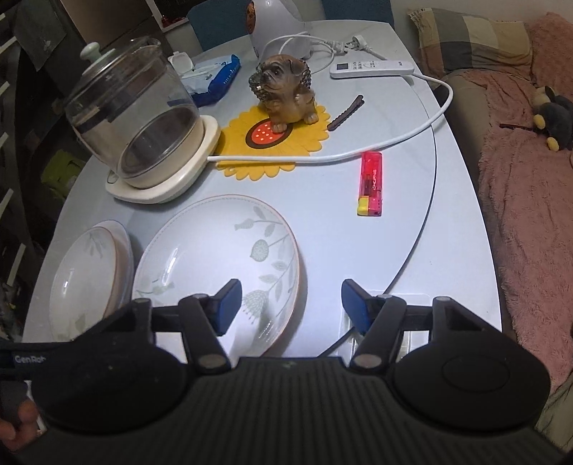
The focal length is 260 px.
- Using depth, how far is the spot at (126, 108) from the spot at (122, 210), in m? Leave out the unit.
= 0.211
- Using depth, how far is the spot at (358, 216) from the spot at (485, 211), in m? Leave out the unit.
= 0.696
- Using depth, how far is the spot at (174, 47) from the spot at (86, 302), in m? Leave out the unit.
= 1.771
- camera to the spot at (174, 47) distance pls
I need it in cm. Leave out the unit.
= 139.5
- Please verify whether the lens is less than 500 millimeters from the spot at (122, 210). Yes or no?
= Yes.
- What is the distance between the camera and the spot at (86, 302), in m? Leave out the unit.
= 0.272
